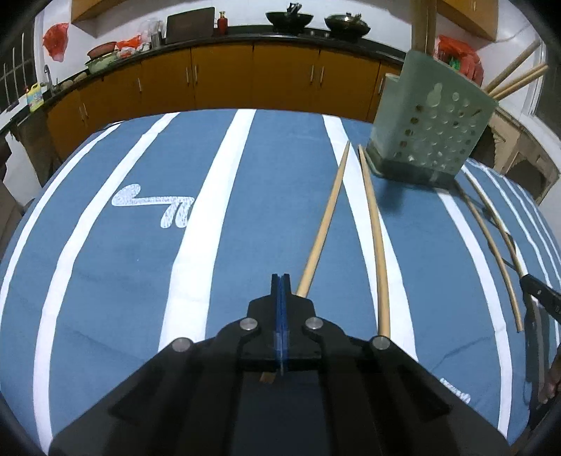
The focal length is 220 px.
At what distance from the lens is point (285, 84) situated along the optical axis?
1.083 meters

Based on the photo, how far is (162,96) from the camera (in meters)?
1.085

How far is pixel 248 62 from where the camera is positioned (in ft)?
3.172

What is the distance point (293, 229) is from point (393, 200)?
0.111m

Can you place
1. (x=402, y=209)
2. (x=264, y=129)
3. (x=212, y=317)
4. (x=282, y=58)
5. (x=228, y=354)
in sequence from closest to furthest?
(x=228, y=354), (x=212, y=317), (x=402, y=209), (x=264, y=129), (x=282, y=58)

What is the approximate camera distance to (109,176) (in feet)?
0.617

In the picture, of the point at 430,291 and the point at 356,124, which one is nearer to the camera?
the point at 430,291

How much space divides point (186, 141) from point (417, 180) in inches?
11.21

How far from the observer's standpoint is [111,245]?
13.5 centimetres

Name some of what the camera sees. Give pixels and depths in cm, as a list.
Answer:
- blue striped cloth (105,280): 11.5 cm

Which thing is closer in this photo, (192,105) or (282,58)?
(282,58)

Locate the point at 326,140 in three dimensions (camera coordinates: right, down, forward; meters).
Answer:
(0.058, -0.112, 0.252)

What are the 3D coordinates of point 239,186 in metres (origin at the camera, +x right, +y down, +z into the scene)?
(-0.036, -0.038, 0.185)

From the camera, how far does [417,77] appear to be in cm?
11.9

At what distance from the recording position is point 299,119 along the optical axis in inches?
11.33

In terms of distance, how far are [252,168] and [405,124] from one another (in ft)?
0.512

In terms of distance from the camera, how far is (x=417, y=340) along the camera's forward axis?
0.107 m

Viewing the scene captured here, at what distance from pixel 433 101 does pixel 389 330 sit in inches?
7.67
